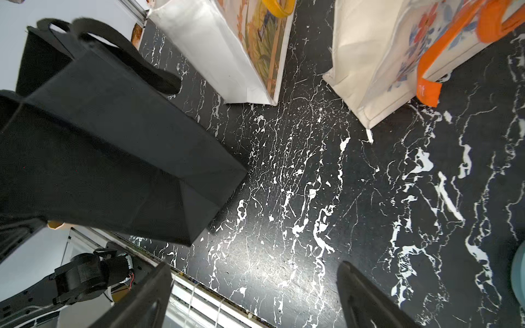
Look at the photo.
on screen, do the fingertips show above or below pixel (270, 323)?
above
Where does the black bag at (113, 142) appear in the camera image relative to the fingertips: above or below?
above
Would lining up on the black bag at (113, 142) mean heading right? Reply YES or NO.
NO
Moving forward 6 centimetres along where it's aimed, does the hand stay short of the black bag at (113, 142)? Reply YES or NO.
YES
